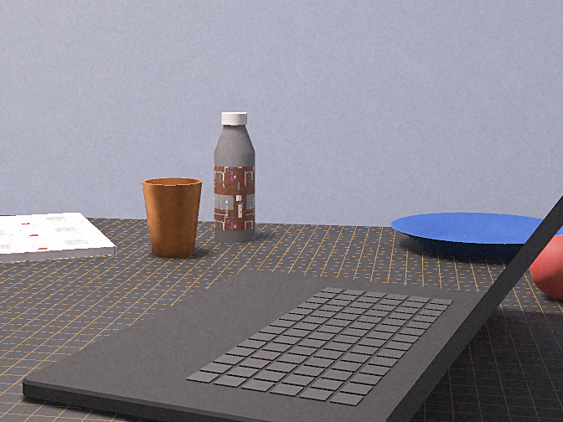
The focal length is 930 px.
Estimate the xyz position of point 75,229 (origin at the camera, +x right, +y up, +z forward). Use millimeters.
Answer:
(-246, -22, 1112)

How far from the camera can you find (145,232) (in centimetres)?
115.2

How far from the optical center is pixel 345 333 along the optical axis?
2.242 ft

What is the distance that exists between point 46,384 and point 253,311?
214 mm

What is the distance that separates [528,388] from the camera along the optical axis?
2.000 feet

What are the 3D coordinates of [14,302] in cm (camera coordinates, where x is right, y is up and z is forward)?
(-23.4, -8.0, 81.2)

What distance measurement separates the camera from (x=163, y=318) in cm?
72.2

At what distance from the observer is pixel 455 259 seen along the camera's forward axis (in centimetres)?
100.7

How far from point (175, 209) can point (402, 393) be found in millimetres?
476

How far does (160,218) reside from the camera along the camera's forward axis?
3.257 ft

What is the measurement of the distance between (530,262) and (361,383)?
0.554 ft

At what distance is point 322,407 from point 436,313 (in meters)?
0.226

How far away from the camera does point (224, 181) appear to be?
1.077 metres

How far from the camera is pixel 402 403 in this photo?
0.485 meters

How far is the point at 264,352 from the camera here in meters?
0.636

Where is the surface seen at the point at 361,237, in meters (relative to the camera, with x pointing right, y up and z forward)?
(0.096, -0.032, 1.128)

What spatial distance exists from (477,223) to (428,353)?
1.746ft
